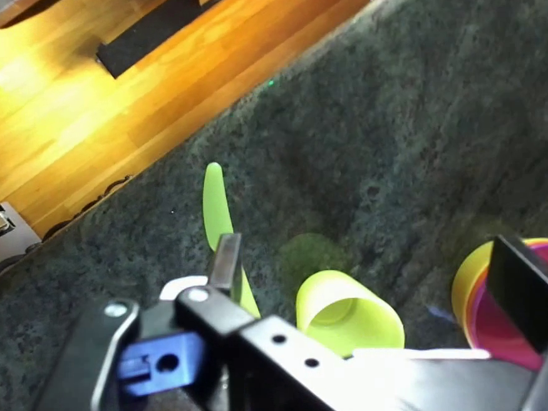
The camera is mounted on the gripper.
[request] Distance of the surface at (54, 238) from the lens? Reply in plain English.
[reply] I'd say 14.9 inches.
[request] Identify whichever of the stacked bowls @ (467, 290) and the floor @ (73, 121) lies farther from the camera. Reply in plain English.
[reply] The more distant is the floor.
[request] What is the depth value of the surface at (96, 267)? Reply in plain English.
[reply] Looks like 15.0 inches.
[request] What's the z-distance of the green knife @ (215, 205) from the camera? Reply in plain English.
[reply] Around 14.9 inches.
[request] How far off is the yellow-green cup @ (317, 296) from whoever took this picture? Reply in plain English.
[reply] The camera is 13.7 inches from the yellow-green cup @ (317, 296).
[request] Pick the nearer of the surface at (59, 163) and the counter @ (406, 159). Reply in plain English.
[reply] The closer one is the counter @ (406, 159).
